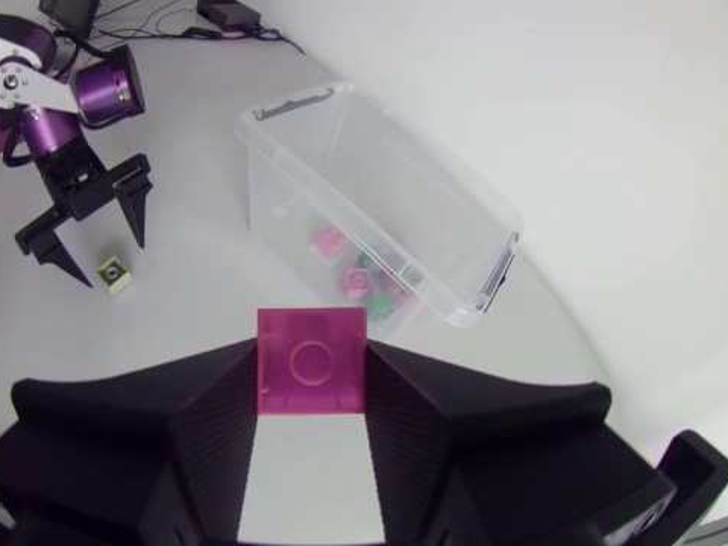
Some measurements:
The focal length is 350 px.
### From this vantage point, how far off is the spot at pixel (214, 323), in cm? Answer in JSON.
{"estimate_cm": 35.3}

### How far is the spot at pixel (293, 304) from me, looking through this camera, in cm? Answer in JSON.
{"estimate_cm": 40.3}

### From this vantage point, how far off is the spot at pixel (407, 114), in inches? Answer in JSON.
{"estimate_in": 27.1}

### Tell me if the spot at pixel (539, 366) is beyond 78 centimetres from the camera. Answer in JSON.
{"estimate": false}

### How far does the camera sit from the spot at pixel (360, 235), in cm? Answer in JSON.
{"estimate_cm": 26.8}

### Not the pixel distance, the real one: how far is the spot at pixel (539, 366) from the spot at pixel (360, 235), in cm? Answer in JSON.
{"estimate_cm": 41.1}

